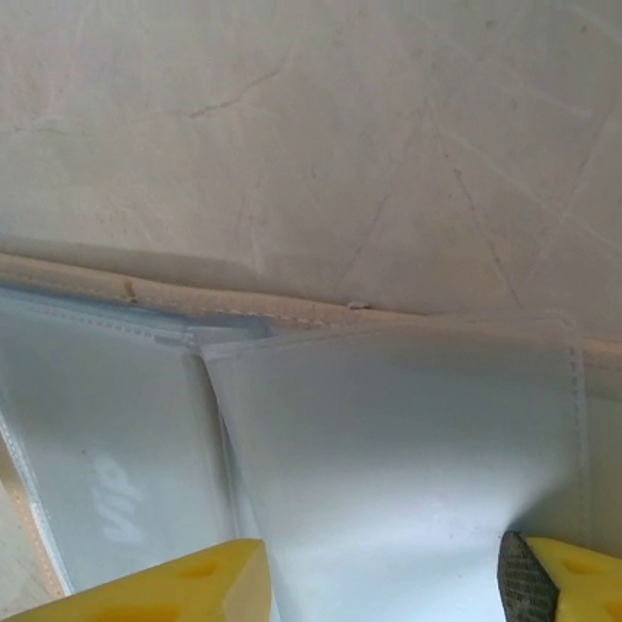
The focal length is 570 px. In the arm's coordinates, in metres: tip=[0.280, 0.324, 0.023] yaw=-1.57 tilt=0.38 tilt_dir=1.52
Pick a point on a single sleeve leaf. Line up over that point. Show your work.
Single sleeve leaf: at (388, 437)
Spot straight below the gripper: (405, 536)
Offset right in the image ≈ -0.003 m
Offset up in the image ≈ 0.020 m
Image right, in the arm's axes = (cos(yaw), sin(yaw)) = (cos(-1.57), sin(-1.57)) = (0.001, -1.000)
Image up, in the arm's axes = (-sin(yaw), cos(yaw)) = (1.000, 0.001)
Move = offset right · image right + offset up · image up = -0.003 · (0.001, -1.000) + 0.020 · (1.000, 0.001) = (0.020, 0.003) m
Target = tip + move = (0.280, 0.324) + (0.020, 0.003) = (0.300, 0.327) m
Distance to move = √(0.020² + 0.003²) = 0.02022 m
Already lined up (within 0.02 m)? 0.02022 ≥ 0.02, so no
